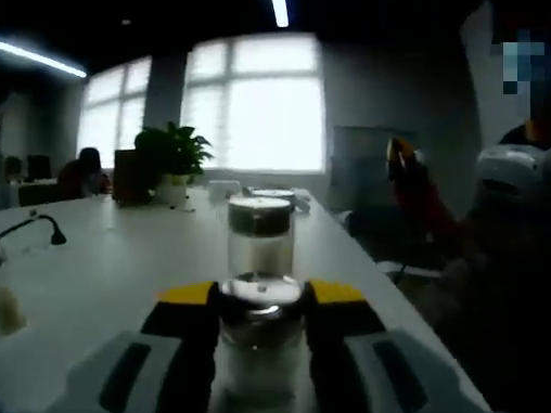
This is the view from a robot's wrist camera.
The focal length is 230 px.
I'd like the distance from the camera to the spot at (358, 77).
226.1 centimetres
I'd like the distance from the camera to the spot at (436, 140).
220.2 centimetres
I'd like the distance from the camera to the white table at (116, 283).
23.2 centimetres
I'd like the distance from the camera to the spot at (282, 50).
231.6 centimetres
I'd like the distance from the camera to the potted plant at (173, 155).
90.4 centimetres
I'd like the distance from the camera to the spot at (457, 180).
217.5 centimetres
